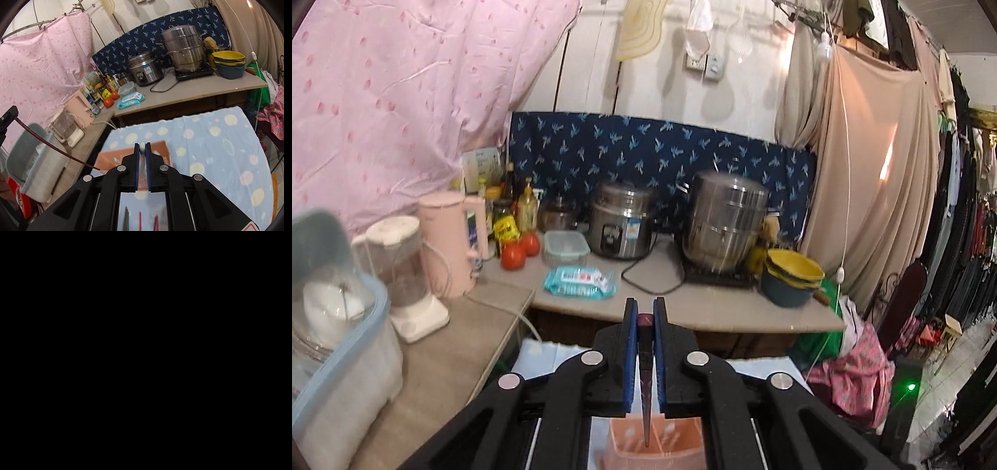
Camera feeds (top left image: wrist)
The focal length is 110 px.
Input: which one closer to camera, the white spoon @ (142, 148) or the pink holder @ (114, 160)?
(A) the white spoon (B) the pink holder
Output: (A) the white spoon
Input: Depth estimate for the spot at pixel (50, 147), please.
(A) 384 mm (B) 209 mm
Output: (A) 384 mm
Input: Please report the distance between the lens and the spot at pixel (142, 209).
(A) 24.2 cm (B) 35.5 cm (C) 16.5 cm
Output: (A) 24.2 cm
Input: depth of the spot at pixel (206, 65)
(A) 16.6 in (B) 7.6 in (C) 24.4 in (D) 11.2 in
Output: (C) 24.4 in
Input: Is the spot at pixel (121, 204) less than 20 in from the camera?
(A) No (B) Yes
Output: (B) Yes
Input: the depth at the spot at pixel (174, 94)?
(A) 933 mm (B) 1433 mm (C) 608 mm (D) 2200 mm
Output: (C) 608 mm
